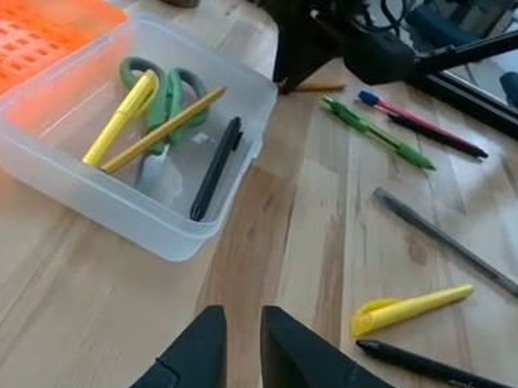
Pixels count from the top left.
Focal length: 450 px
To centre the green-handled scissors in view, should the wrist camera pan left or right? Answer in JSON.
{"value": "left"}
Pushing it toward the image centre, which direction does the green-handled scissors go: left or right? Answer in JSON.
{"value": "right"}
